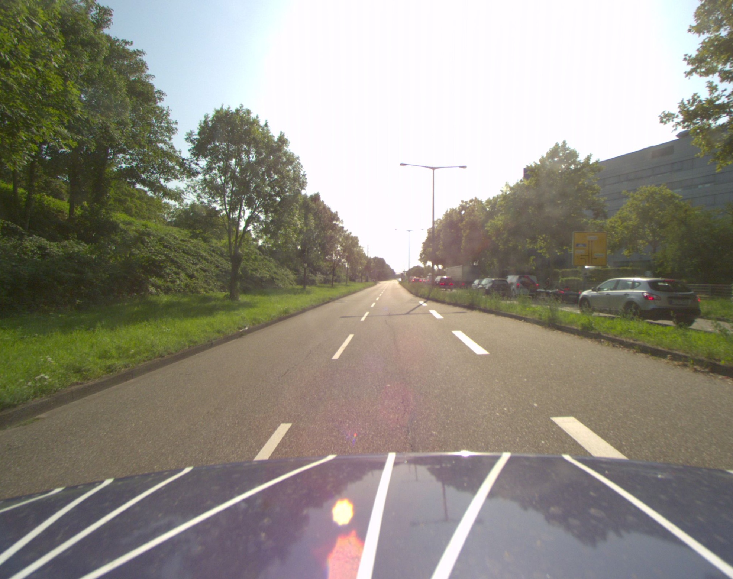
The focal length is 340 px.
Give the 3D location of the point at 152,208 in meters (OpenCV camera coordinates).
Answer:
(-37.28, -14.26, 62.41)

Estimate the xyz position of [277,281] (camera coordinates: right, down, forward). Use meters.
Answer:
(-8.36, -0.74, 33.30)

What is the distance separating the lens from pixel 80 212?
73.8 feet

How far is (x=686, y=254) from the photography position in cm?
2868

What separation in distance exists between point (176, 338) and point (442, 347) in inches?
251

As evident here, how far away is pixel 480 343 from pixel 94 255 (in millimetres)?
15473

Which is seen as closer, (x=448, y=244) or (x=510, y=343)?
(x=510, y=343)

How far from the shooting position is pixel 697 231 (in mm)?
28837

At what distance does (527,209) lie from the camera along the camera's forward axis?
1194 inches

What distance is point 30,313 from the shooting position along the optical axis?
1055 centimetres

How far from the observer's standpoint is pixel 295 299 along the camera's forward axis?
21.9 m

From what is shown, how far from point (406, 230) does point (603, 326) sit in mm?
52932

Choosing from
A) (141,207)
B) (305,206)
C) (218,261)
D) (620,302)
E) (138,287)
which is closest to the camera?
(620,302)

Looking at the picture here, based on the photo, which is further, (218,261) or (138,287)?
(218,261)

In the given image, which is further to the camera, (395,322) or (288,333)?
(395,322)

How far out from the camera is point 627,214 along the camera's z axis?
152 ft

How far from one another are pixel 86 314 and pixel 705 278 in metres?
46.8

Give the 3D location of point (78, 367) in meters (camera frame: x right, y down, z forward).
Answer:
(-4.26, 1.16, 5.43)

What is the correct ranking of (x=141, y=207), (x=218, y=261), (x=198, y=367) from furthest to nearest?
(x=141, y=207), (x=218, y=261), (x=198, y=367)

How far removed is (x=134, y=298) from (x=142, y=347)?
384 inches

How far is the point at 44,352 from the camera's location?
23.1ft

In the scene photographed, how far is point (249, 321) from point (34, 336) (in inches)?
190

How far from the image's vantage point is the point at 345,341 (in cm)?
933
